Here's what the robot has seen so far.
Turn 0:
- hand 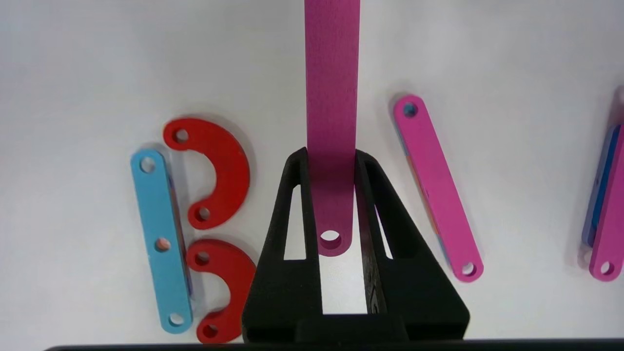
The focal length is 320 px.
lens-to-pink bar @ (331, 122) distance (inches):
4.5
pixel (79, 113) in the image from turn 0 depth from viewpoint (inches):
7.8
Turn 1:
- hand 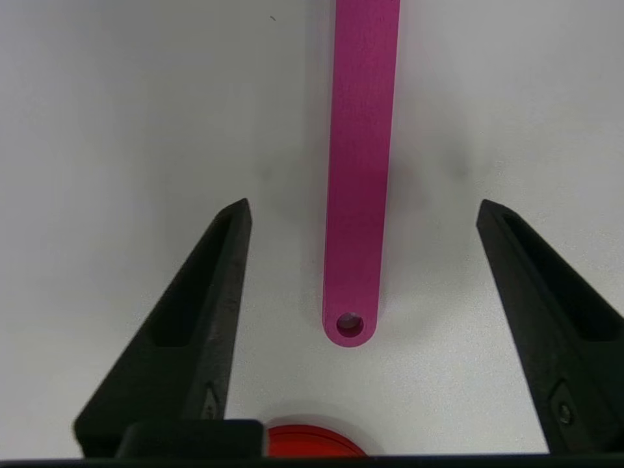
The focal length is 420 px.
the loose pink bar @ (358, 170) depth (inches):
4.9
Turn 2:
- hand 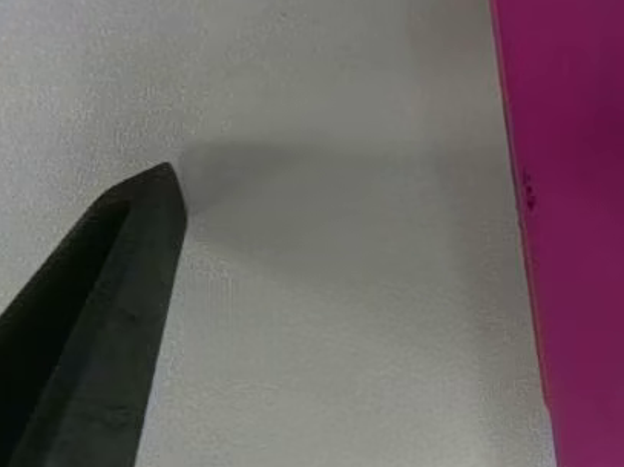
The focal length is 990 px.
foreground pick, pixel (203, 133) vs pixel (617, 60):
pixel (617, 60)
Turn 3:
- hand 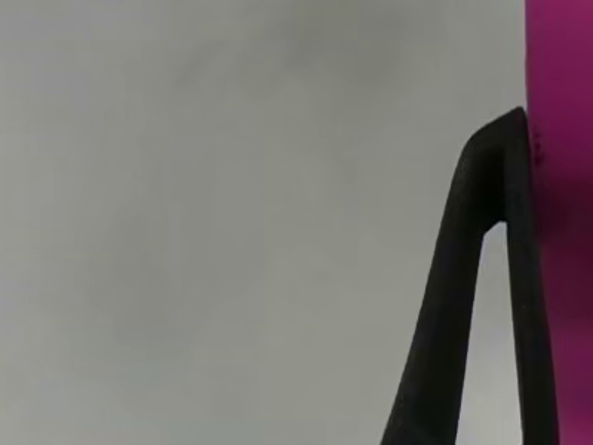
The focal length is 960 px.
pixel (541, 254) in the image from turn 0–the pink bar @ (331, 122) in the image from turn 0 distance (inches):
8.0
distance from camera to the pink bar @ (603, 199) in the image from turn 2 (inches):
4.3
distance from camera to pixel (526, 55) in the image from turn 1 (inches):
5.0
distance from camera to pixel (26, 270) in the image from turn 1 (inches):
5.8
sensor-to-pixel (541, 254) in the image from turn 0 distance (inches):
8.6
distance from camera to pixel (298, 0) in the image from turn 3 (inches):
8.3
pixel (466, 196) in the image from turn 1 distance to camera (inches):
5.4
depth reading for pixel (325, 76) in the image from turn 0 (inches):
4.3
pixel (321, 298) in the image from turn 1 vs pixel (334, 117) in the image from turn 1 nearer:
pixel (334, 117) in the image from turn 1
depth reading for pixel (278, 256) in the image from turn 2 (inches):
5.2
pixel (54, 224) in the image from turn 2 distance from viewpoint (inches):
5.3
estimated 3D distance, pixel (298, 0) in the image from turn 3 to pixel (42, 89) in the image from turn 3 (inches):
2.3
